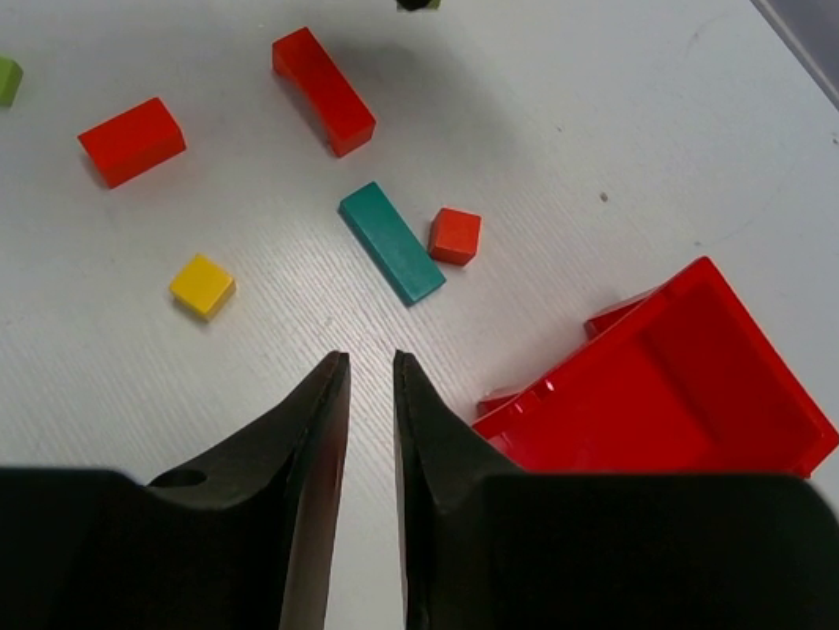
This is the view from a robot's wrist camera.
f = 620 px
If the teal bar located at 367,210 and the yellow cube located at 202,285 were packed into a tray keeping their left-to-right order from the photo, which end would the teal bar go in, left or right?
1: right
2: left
1
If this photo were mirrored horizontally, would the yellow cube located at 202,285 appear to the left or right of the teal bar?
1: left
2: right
2
